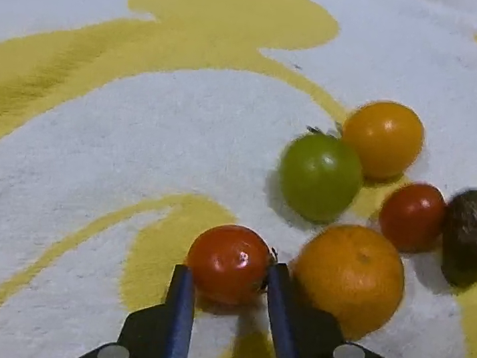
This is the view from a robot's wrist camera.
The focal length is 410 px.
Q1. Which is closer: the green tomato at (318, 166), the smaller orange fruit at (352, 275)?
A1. The smaller orange fruit

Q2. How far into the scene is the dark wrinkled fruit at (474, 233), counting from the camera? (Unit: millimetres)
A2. Roughly 134 mm

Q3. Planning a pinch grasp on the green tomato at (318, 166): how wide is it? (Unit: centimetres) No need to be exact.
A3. Roughly 3 cm

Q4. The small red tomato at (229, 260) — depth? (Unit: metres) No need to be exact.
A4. Roughly 0.12 m

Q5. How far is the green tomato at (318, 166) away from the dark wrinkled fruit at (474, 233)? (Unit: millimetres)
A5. Roughly 66 mm

